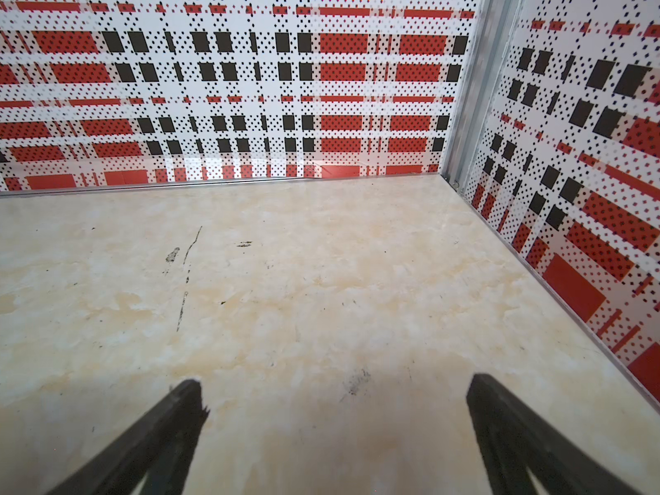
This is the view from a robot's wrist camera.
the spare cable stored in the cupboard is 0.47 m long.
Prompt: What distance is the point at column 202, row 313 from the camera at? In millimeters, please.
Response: 249

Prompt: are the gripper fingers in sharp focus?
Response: no, they're blurry

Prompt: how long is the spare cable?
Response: 0.47 m

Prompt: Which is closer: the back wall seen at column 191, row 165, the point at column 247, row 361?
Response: point at column 247, row 361

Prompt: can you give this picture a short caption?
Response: a gripper reaches over an empty, scuffed cream surface bordered by patterned panels.

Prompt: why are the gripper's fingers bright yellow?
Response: they're not, they're black

